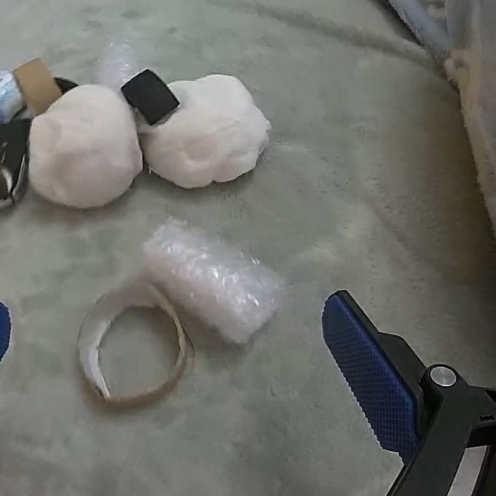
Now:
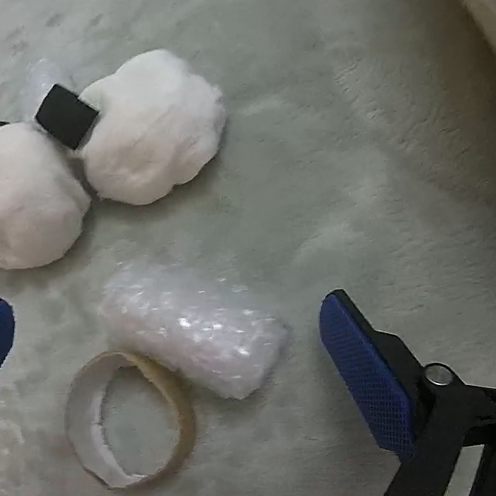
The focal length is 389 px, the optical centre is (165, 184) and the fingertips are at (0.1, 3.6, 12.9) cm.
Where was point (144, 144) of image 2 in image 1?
[210, 140]
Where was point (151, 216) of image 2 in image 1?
[185, 198]
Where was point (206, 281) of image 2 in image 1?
[232, 252]
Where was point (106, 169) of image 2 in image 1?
[171, 148]
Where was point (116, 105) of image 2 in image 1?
[196, 104]
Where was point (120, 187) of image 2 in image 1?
[174, 166]
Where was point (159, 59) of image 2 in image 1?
[234, 83]
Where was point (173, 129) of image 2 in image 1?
[234, 137]
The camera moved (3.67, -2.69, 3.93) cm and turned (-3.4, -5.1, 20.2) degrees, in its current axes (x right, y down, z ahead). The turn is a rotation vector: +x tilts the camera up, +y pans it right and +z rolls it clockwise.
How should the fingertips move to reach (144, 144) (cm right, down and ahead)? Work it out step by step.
Same point in image 1: (210, 140)
Lens distortion: small
With the camera's turn undone = (210, 140) rotated by (3.4, 5.1, -20.2) degrees = (223, 97)
Disparity in x = 223 − 144 = 79 px
Pixels from centre = 223 − 165 = 58 px
Depth = (focal length × move right − pixels from centre × move ahead) ÷ disparity = (389 × 3.67 − 58 × 3.93) ÷ 79 = (1427.63 − 227.94) ÷ 79 = 1199.69 ÷ 79 = 15.2 cm
Right of the camera = (x − centre x) × depth ÷ focal length = (144 − 165) × 15.2 ÷ 389 = -0.8 cm
Down from the camera = (y − centre y) × depth ÷ focal length = (144 − 184) × 15.2 ÷ 389 = -1.6 cm
From the fingertips = (right, down, depth) − fingertips = (-0.8, -1.6, 15.2) − (0.1, 3.6, 12.9) = (-0.9, -5.2, 2.3) cm
Between the fingers? no
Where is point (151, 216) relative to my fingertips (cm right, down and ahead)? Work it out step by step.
Same point in image 1: (185, 198)
Lens distortion: small
With the camera's turn undone = (185, 198) rotated by (3.4, 5.1, -20.2) degrees = (219, 161)
Disparity in x = 219 − 151 = 68 px
Pixels from centre = 219 − 165 = 54 px
Depth = (focal length × move right − pixels from centre × move ahead) ÷ disparity = (389 × 3.67 − 54 × 3.93) ÷ 68 = (1427.63 − 212.22) ÷ 68 = 1215.41 ÷ 68 = 17.9 cm
Right of the camera = (x − centre x) × depth ÷ focal length = (151 − 165) × 17.9 ÷ 389 = -0.6 cm
Down from the camera = (y − centre y) × depth ÷ focal length = (216 − 184) × 17.9 ÷ 389 = 1.5 cm
From the fingertips = (right, down, depth) − fingertips = (-0.6, 1.5, 17.9) − (0.1, 3.6, 12.9) = (-0.7, -2.1, 5.0) cm
Between the fingers? no
